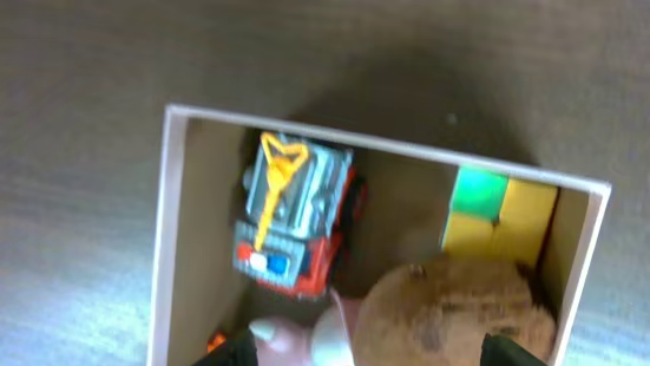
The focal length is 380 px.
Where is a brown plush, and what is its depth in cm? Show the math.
Pixel: (444, 301)
Edges: (354, 340), (552, 340)
Apparent span = 552 - 354 = 198 px
Actual span ~ 8.7 cm
Depth = focal length * actual span / apparent span = 380 * 8.7 / 198 = 16.7 cm
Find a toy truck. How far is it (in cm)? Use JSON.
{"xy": [304, 187], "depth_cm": 19.5}
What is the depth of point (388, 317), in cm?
17.1
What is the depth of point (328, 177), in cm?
20.3
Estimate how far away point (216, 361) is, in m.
0.074
